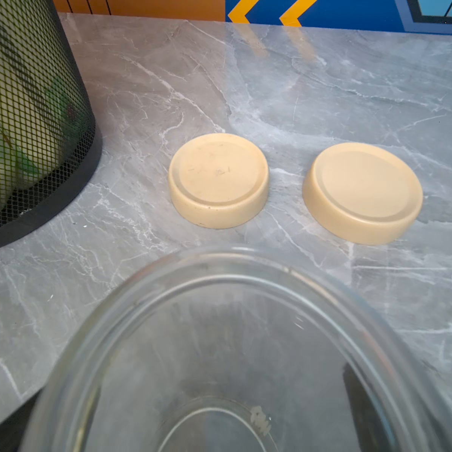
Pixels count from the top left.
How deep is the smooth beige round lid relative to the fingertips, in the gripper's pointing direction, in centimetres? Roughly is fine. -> 13 cm
